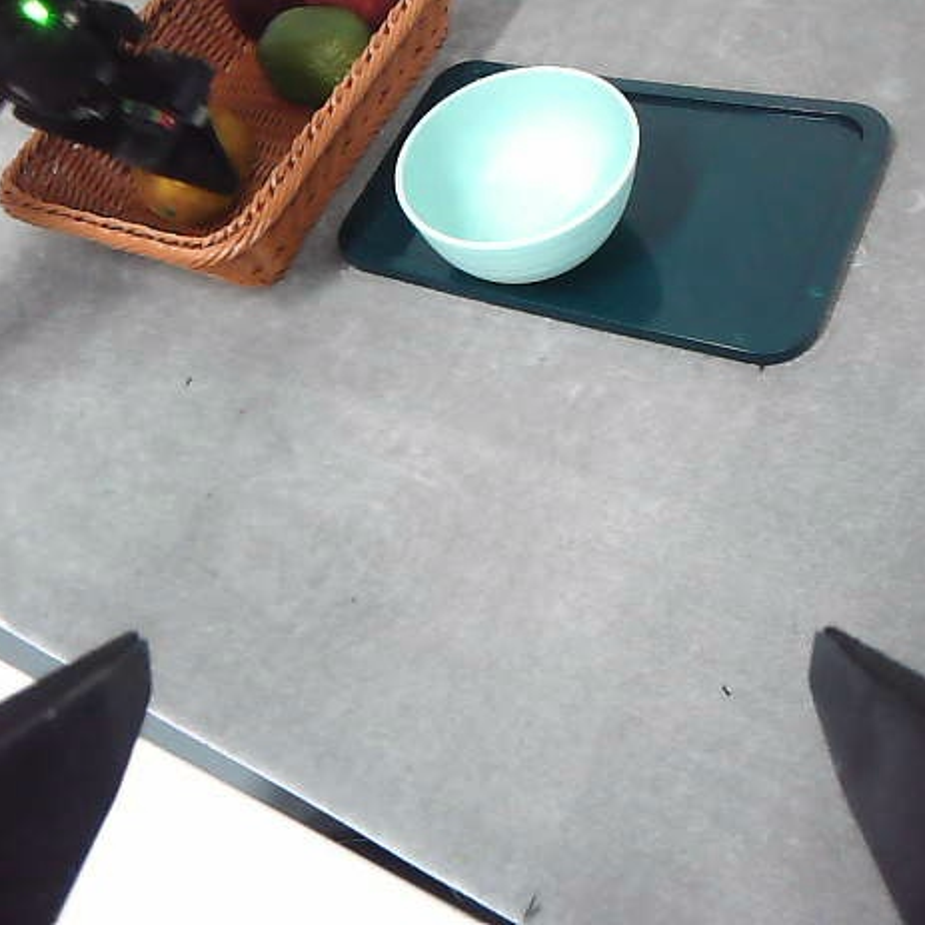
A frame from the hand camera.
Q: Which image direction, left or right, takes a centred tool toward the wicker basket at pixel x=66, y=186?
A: left
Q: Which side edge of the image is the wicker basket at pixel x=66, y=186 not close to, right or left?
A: right
